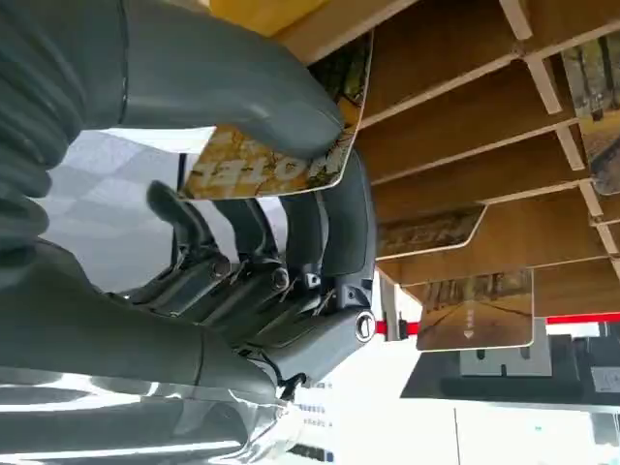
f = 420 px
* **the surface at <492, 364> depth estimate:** 972 mm.
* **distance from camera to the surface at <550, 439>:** 2944 mm.
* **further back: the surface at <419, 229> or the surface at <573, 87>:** The surface at <419, 229>.
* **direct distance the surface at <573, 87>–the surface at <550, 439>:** 3650 mm.
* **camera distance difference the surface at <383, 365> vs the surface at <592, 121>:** 2139 mm.
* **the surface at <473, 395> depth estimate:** 959 mm.
